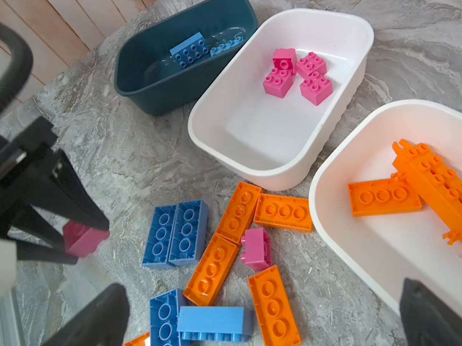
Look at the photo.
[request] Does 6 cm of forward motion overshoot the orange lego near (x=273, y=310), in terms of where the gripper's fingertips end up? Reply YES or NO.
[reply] NO.
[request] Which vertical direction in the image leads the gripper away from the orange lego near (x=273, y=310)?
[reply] up
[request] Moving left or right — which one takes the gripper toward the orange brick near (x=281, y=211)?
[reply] right
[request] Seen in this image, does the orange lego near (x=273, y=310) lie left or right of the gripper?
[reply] right
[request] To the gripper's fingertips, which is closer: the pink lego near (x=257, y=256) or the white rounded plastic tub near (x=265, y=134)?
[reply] pink lego
